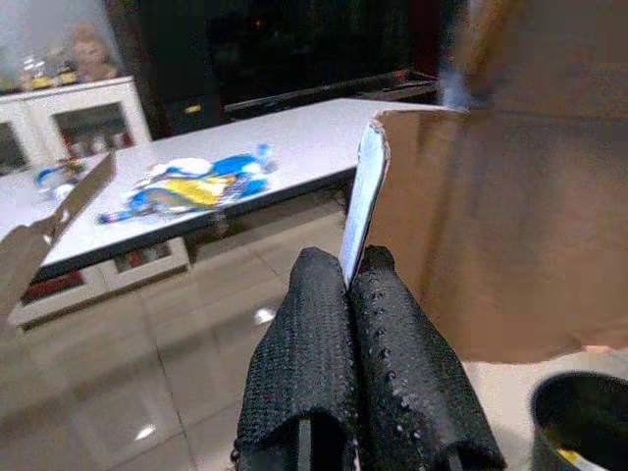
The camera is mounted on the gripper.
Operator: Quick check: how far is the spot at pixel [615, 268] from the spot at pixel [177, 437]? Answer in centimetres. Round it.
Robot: 118 cm
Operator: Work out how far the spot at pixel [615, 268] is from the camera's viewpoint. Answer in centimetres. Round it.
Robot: 15 cm
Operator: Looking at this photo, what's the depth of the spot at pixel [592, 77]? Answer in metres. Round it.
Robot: 0.12 m
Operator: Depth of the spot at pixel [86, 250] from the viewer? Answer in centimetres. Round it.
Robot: 52 cm
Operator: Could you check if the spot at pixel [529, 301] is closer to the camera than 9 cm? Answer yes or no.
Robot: no
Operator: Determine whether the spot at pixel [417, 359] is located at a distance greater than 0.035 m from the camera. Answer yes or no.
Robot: yes
